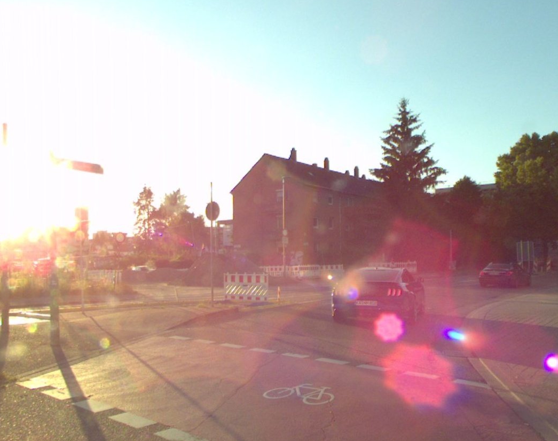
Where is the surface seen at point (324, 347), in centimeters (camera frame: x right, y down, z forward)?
(76, 225, 925)

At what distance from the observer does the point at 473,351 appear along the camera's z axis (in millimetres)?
9260

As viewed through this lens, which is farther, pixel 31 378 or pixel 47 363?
pixel 47 363

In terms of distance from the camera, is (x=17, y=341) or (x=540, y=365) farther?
(x=17, y=341)

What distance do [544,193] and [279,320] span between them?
6240 centimetres

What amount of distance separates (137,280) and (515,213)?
140 feet

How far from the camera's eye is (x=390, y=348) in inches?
360

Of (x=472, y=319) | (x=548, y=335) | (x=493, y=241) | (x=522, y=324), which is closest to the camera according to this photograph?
(x=548, y=335)

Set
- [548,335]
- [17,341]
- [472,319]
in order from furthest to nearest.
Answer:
[472,319]
[548,335]
[17,341]

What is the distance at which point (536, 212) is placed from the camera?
63738 millimetres

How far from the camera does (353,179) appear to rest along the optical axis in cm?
7306

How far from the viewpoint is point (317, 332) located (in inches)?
437

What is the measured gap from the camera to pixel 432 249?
5687cm

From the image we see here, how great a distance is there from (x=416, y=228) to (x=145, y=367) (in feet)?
169

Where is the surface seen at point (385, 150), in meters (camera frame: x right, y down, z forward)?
(11.56, -7.56, 60.56)

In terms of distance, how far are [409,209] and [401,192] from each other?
213cm

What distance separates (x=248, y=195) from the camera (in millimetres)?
58656

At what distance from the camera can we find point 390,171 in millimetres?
57874

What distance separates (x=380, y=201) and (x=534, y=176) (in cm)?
1882

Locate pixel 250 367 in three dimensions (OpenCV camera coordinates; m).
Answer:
(-0.45, 2.13, 7.46)

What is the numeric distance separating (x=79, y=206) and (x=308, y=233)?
4107 centimetres

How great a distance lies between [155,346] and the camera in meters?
9.12
